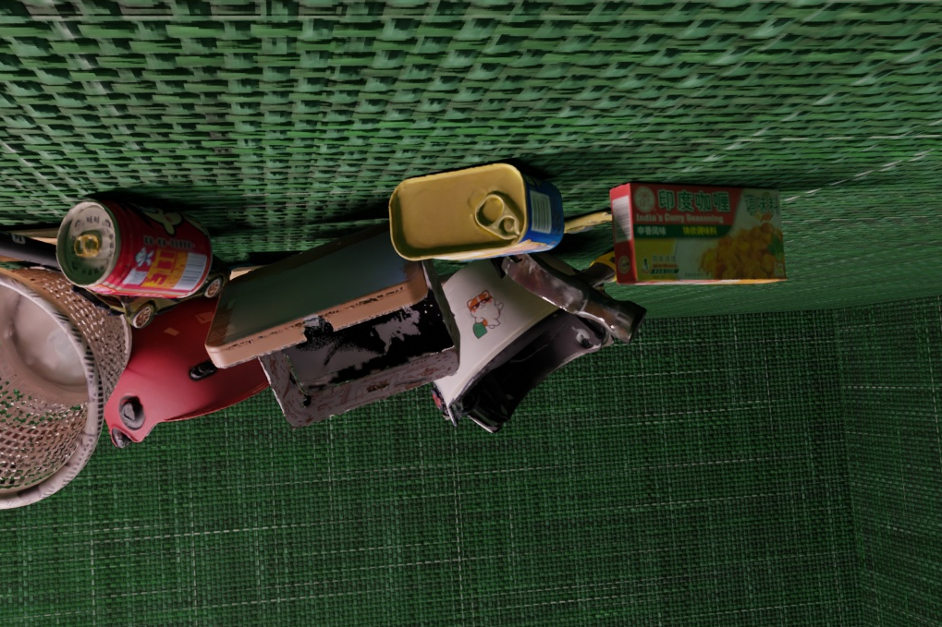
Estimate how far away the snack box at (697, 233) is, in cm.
67.8
